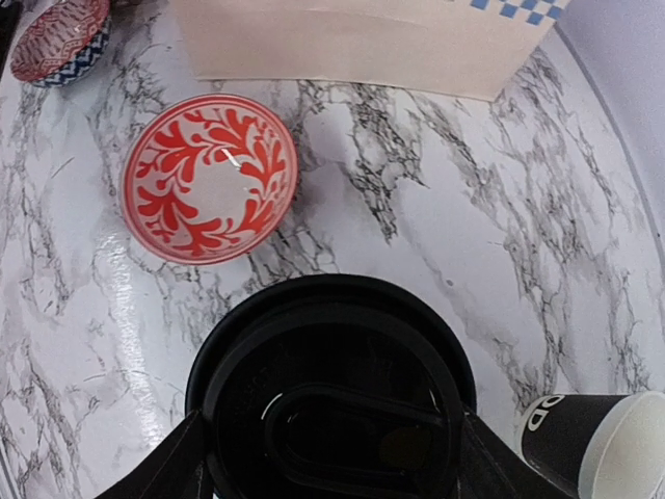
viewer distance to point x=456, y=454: 2.6 in
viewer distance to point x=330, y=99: 11.3 in
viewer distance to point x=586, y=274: 10.6 in
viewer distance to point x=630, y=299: 10.6 in
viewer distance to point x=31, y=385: 8.6 in
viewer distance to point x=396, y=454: 3.2 in
